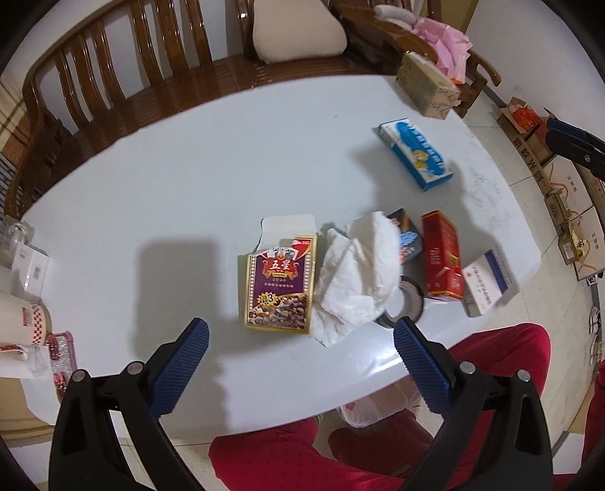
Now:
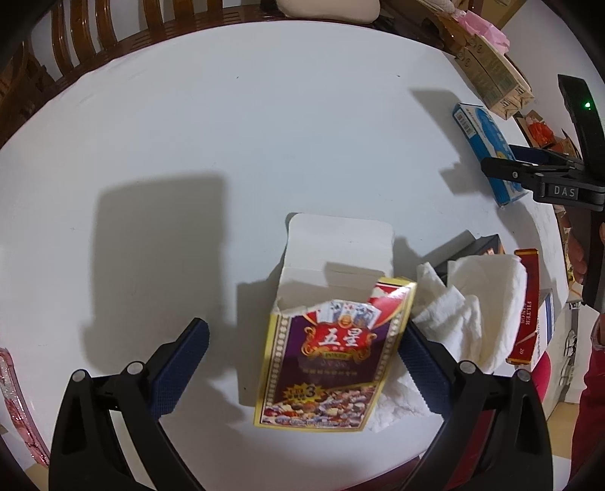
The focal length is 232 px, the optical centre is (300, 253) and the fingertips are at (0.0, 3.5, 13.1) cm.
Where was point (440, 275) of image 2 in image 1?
[343, 233]
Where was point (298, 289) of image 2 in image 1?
[263, 249]
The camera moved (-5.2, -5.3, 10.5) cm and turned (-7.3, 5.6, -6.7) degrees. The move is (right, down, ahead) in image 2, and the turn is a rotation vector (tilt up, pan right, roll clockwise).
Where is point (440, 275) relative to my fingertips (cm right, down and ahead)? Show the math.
Same point in image 1: (343, 233)
Lens distortion: too large to triangulate
Depth by eye ≈ 11.4 cm
Right of the camera ≈ 7.9 cm
Down from the camera ≈ 1.2 cm
Offset = (right, down, depth) − fingertips = (7.9, 1.2, 11.4) − (0.0, 3.5, 13.1) = (7.9, -2.3, -1.7) cm
Would the fingertips close on that exact spot? no
